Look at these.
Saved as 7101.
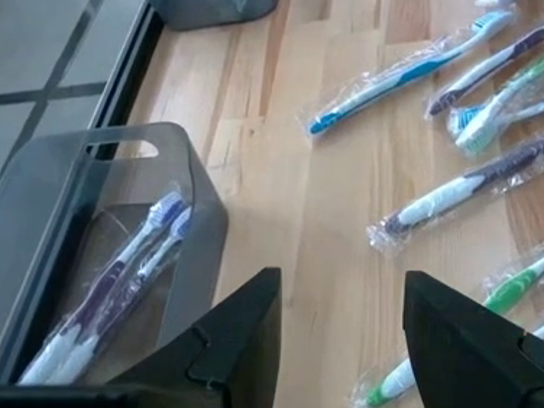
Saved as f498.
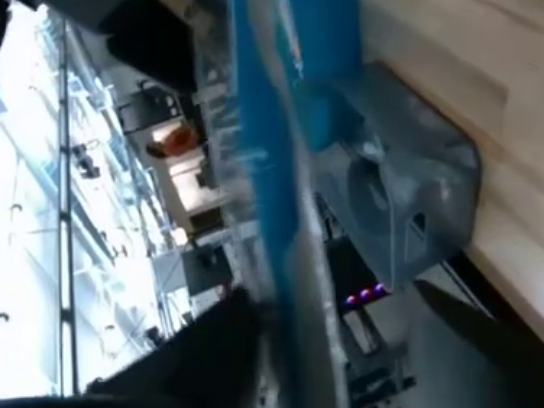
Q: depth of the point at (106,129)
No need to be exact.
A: 513 cm from the camera.
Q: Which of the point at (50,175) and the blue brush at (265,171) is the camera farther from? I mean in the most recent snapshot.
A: The point at (50,175) sits farther back.
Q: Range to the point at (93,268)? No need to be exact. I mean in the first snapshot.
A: 37 cm.
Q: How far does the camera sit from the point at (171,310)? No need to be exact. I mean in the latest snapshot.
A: Estimated at 491 cm.
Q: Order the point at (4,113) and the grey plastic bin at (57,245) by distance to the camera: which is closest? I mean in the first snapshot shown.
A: The grey plastic bin at (57,245) sits closer.
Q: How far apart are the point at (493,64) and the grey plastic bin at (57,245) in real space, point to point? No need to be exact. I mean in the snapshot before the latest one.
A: Straight line: 36 cm.
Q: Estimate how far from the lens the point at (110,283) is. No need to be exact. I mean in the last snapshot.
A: It's 481 cm away.
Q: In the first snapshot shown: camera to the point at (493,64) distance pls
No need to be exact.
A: 34 cm.
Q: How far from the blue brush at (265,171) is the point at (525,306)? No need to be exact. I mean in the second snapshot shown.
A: Approximately 35 cm.
